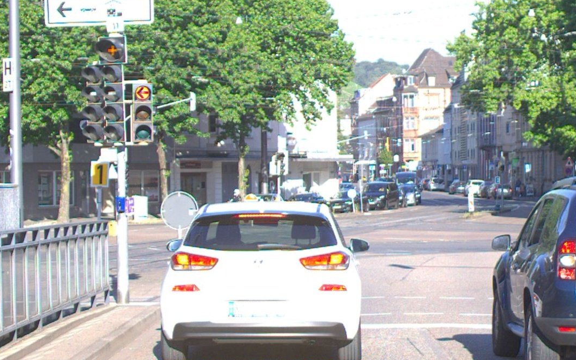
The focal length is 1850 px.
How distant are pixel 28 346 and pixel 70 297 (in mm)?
2555

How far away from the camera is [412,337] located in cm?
2002

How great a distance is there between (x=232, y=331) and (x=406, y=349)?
3.05 meters

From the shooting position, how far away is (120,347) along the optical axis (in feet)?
56.5

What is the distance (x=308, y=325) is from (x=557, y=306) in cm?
258

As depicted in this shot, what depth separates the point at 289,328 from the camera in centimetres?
1600

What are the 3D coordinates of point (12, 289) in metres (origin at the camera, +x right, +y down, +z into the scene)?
(-2.28, 0.90, 15.34)

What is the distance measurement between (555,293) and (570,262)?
0.94ft

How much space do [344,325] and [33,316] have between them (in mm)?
2715

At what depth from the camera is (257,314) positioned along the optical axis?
16.0 m

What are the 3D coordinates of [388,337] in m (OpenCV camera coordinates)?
(1.09, 1.71, 20.15)

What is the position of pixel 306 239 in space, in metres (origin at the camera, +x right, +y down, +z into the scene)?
(0.16, 0.51, 16.07)

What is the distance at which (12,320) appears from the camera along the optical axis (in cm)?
1535

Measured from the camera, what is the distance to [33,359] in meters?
15.3

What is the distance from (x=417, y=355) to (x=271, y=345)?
7.59 feet

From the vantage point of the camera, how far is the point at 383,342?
19.3 m

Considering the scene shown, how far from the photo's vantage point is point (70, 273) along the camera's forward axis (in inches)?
733

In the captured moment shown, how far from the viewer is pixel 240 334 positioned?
1597 centimetres
